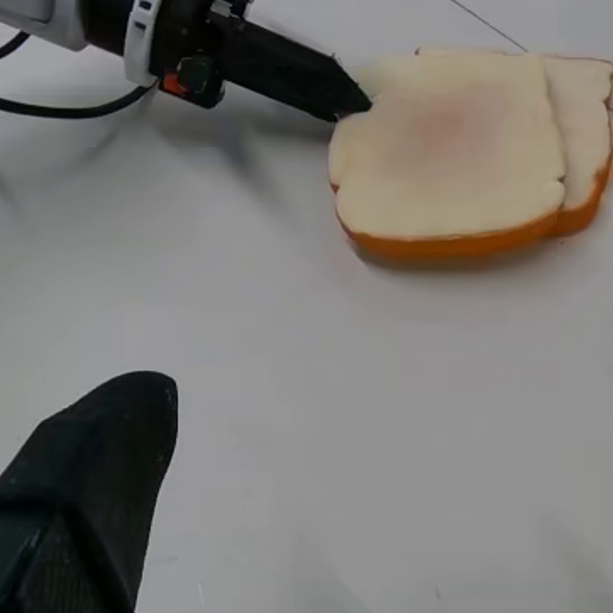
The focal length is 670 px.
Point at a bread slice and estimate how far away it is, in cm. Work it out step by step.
Pixel: (451, 168)
Opposite edges: (331, 164), (563, 149)
Span in pixels = √((563 − 331)² + (164 − 149)²) = 232 px
Actual span ≈ 11.2 cm
Depth = focal length × actual span / span in pixels = 670 × 11.2 / 232 = 32.3 cm
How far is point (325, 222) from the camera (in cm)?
32.0
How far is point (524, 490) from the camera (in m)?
0.23
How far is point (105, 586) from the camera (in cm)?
7.1
